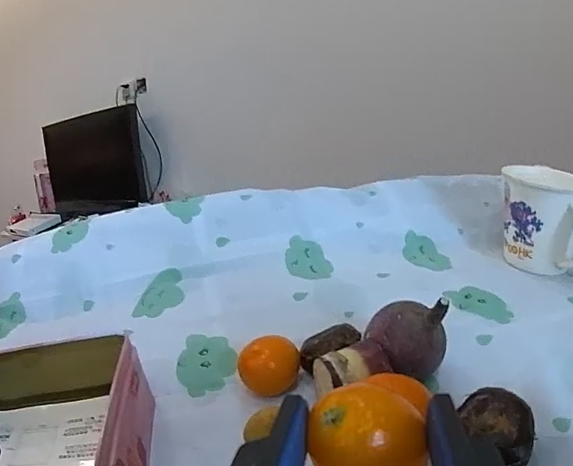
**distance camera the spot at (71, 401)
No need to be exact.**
about 238 mm

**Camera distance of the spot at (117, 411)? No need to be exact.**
about 177 mm

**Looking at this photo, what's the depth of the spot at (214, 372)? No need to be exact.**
about 263 mm

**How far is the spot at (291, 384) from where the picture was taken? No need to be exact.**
about 236 mm

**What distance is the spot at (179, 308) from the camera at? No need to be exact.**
about 351 mm

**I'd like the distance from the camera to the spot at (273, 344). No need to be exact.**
about 239 mm

